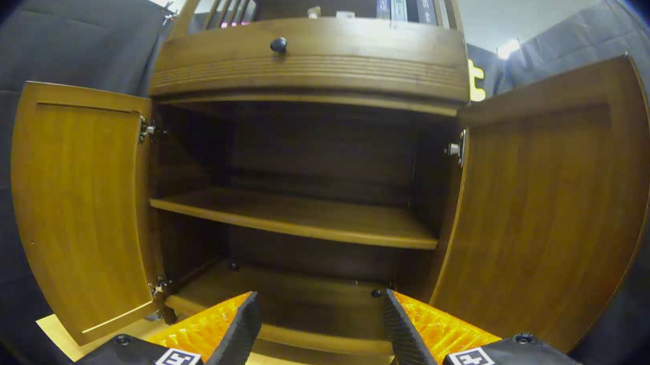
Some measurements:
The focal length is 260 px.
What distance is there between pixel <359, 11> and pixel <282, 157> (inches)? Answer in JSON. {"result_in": 22.8}
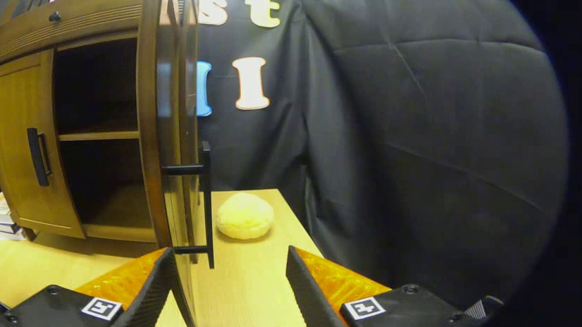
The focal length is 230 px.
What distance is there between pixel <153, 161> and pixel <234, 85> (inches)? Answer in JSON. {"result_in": 40.6}
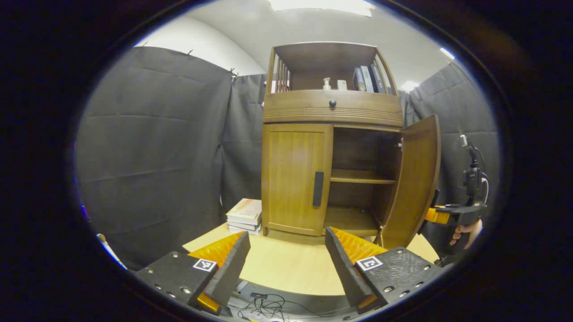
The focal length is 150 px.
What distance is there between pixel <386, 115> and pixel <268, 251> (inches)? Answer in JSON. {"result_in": 36.0}
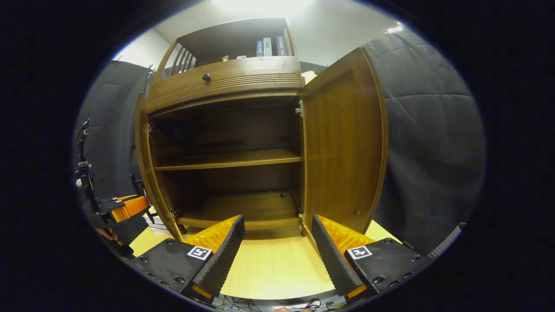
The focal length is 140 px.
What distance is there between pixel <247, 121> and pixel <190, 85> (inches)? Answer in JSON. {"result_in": 16.1}
